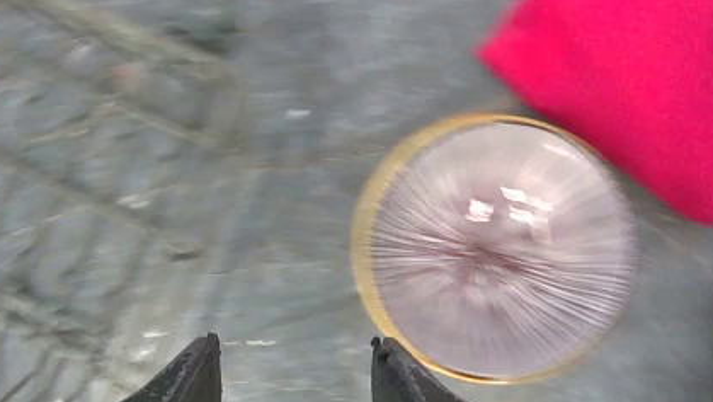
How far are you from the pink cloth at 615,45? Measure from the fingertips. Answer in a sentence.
The straight-line distance between the gripper tips and the pink cloth at 615,45 is 28.1 cm.
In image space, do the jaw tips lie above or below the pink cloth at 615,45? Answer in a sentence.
In the picture, the jaw tips are below the pink cloth at 615,45.
